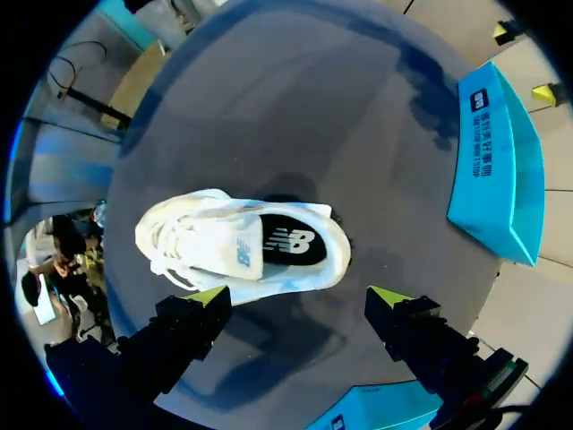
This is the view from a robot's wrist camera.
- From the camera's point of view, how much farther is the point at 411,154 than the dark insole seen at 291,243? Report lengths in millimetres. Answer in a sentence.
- The depth offset of the point at 411,154 relative to the dark insole seen at 291,243 is 38 mm.
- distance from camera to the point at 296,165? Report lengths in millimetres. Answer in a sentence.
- Judging by eye, the point at 296,165 is 251 mm from the camera.
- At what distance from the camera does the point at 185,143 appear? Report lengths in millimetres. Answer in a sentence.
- Seen from the camera, the point at 185,143 lies at a depth of 241 mm.
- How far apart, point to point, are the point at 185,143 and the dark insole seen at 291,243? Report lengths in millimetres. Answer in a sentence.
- The straight-line distance between the point at 185,143 and the dark insole seen at 291,243 is 226 mm.
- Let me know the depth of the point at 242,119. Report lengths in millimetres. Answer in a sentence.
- Along the camera's viewing axis, the point at 242,119 is 242 mm out.
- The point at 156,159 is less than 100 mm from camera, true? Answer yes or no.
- No.
